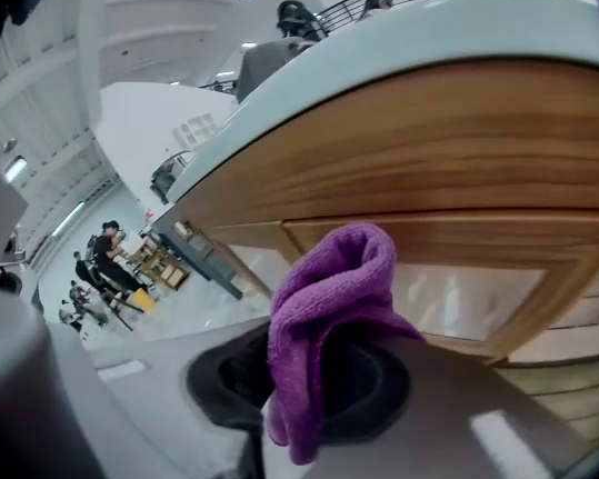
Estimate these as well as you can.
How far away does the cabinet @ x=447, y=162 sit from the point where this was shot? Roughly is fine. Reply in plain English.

Its depth is about 61 mm.

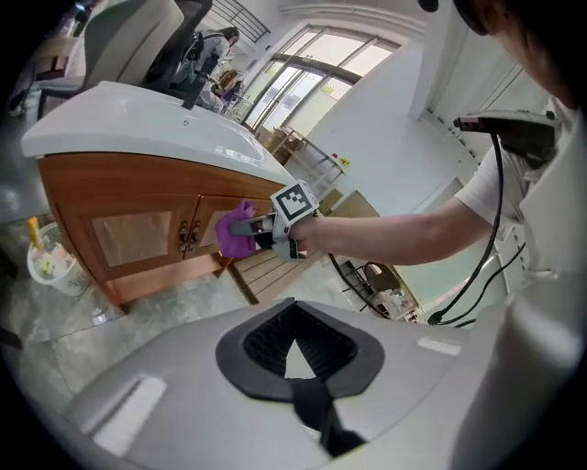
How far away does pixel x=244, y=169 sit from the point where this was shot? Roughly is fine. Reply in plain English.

Its depth is about 295 mm.

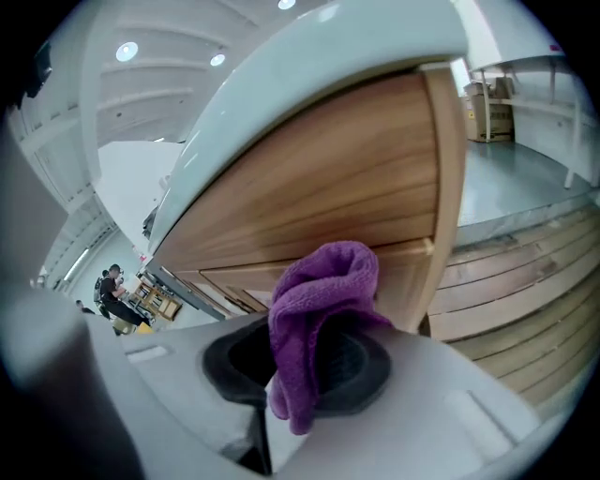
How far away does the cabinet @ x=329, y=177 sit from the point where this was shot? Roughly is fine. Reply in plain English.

Its depth is about 58 mm.

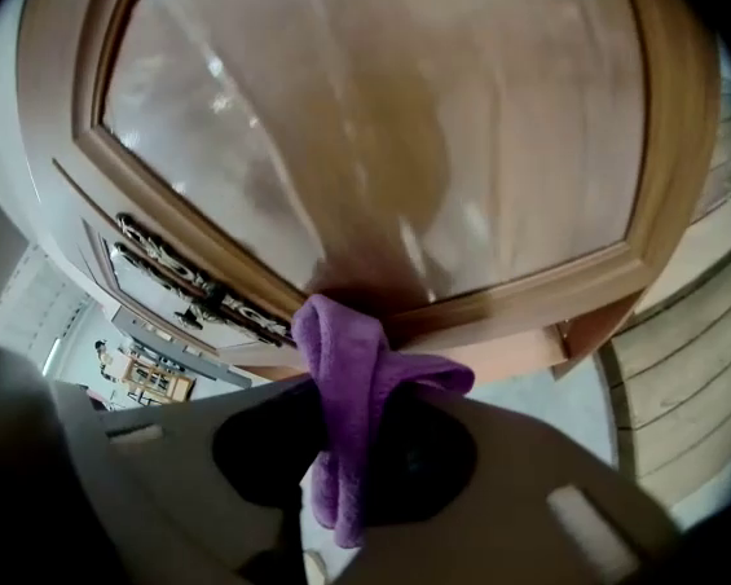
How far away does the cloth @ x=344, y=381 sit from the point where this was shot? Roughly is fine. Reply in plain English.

Its depth is about 84 mm.

